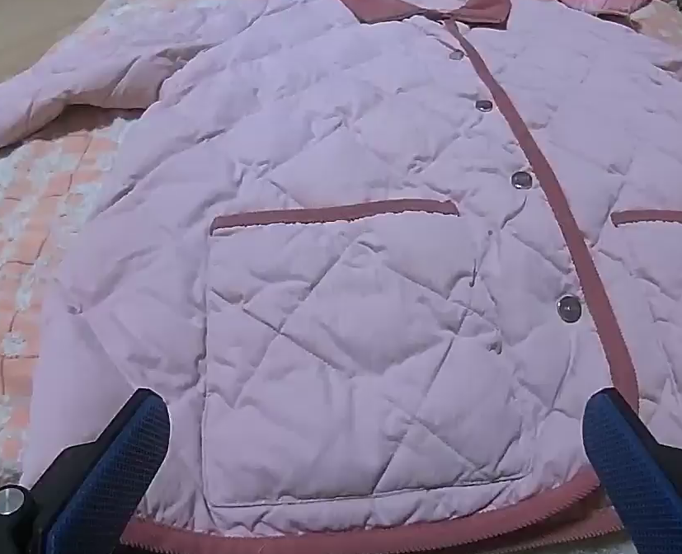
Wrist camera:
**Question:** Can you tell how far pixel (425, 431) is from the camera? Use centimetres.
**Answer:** 21.4

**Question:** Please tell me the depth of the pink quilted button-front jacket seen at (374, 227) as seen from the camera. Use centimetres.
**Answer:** 27.9

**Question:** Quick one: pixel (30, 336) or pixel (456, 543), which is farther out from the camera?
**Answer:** pixel (30, 336)

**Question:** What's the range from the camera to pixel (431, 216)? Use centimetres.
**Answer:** 28.7

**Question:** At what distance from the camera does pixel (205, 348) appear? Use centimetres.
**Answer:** 24.5

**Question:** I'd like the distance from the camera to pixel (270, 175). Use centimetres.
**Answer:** 31.7

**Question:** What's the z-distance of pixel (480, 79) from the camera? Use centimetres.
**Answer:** 41.6

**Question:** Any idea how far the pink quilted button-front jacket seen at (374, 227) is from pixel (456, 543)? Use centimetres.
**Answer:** 16.9

